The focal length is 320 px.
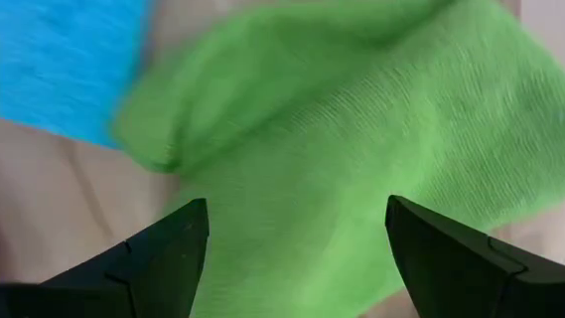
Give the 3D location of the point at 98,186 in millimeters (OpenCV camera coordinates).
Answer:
(-104, 15, 178)

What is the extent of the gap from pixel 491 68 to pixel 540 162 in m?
0.05

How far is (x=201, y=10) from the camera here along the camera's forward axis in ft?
0.48

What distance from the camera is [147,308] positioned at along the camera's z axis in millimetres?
63

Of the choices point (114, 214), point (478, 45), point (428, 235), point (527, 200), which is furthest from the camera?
point (114, 214)

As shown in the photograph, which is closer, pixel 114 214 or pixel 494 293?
pixel 494 293

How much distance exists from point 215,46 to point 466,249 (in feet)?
0.39

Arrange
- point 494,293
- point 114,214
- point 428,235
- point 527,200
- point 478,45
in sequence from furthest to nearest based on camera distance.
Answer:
point 114,214, point 527,200, point 478,45, point 428,235, point 494,293

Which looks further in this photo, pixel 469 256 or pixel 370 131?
pixel 370 131

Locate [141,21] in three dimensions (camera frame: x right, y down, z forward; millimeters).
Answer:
(-60, -59, 136)

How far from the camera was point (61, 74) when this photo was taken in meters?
0.14

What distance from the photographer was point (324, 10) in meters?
0.14

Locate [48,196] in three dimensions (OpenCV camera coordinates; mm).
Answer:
(-135, 22, 181)

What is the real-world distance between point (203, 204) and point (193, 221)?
13 millimetres

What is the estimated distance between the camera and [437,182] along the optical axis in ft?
0.52

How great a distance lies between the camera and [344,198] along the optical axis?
147mm

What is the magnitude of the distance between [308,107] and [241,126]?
0.109 feet

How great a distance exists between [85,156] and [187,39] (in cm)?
8.5

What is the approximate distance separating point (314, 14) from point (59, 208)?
17.6 centimetres

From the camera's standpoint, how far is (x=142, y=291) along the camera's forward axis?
0.201 feet

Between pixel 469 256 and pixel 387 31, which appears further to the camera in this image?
pixel 387 31

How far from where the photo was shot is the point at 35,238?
190mm

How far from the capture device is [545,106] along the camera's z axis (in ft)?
0.47
